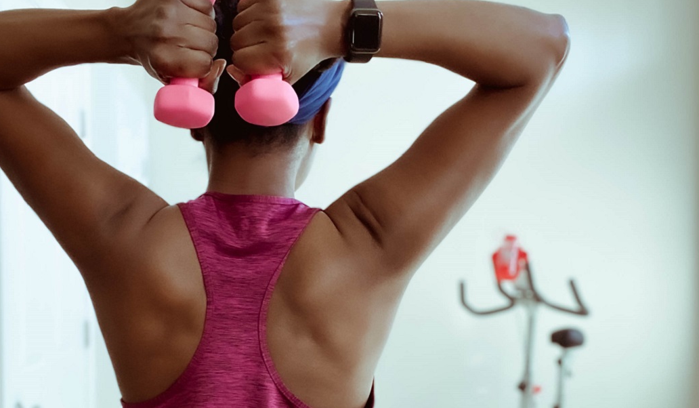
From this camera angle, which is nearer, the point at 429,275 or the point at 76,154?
the point at 76,154

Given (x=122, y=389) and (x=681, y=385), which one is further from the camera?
(x=681, y=385)

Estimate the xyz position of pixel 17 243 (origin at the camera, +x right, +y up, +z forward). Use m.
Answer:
(-0.74, -0.09, 1.49)

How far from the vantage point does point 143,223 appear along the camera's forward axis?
65 cm

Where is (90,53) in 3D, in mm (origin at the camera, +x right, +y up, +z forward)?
(-238, 139, 620)

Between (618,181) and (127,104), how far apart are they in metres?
2.53

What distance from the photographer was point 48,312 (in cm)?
179

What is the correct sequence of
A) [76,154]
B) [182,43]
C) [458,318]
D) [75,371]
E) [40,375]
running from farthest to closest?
[458,318], [75,371], [40,375], [76,154], [182,43]

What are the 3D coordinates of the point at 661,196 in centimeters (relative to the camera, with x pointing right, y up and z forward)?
(165, 4, 370)

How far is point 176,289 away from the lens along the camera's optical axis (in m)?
0.63

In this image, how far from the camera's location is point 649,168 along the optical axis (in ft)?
12.2

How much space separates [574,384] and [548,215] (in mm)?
901

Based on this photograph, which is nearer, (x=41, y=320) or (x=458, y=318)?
(x=41, y=320)

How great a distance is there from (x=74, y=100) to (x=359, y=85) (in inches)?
71.4

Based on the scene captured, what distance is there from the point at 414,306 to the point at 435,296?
0.39 ft

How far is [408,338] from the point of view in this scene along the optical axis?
355 centimetres

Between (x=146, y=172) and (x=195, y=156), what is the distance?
10.7 inches

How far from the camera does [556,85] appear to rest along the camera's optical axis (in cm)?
374

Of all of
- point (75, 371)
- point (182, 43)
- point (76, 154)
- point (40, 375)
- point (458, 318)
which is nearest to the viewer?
point (182, 43)

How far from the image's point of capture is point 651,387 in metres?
3.65

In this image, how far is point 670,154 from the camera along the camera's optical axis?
12.2 feet

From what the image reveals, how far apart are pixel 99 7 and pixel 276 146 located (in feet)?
6.59

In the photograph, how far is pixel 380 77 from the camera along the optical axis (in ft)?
12.0
